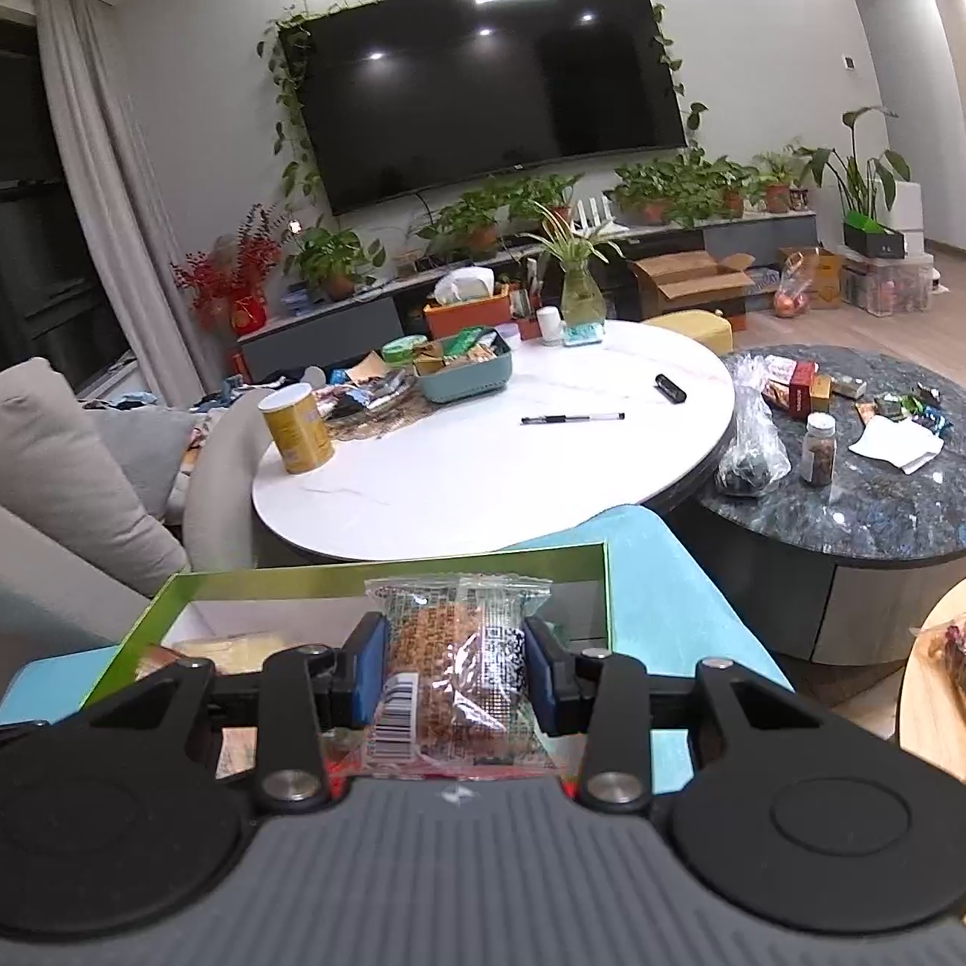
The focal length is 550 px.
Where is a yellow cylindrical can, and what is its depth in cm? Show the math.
Position in the image: (297, 432)
Edge pixels: (282, 388), (314, 469)
Size in the image = sqrt((314 - 282)^2 + (469 - 388)^2) = 87 px
Real size: about 13.2 cm
Distance = focal length * real size / size in the image = 550 * 13.2 / 87 = 83.4 cm
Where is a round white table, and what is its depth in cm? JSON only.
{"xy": [493, 476], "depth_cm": 66.5}
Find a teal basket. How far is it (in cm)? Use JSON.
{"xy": [467, 374], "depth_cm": 86.9}
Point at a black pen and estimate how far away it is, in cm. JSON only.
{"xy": [572, 418], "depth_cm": 73.6}
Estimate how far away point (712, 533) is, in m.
0.641
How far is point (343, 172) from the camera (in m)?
1.997
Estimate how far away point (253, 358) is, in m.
2.187
